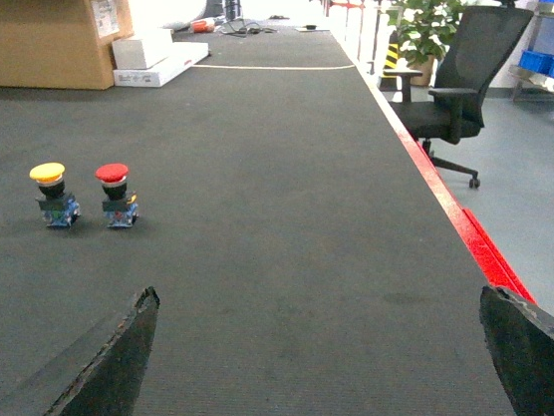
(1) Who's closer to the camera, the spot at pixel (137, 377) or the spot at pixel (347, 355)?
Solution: The spot at pixel (137, 377).
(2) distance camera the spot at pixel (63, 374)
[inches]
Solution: 2.8 inches.
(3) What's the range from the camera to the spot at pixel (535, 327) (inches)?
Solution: 3.2 inches.
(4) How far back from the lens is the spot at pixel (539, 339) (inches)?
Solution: 3.1 inches.
